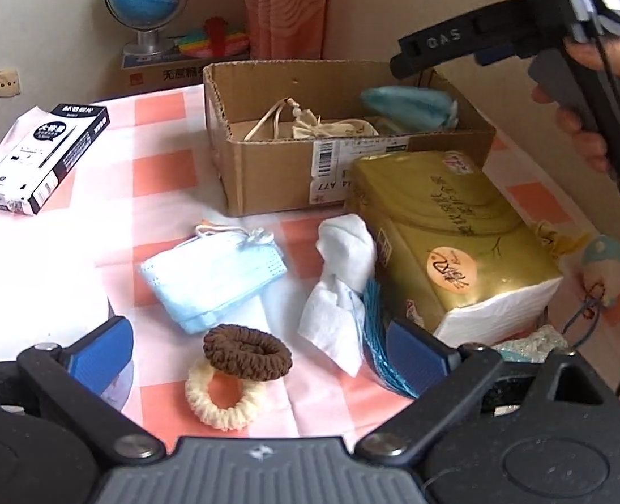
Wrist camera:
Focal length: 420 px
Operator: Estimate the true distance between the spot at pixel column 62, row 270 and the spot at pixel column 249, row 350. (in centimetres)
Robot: 10.7 centimetres
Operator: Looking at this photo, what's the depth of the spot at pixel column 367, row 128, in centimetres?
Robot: 36.1 centimetres
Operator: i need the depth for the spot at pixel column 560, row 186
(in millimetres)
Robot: 397 millimetres
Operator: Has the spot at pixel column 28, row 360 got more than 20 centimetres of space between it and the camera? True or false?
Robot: False
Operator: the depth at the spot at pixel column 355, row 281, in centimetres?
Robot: 24.8 centimetres
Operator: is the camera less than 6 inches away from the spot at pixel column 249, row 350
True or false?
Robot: False
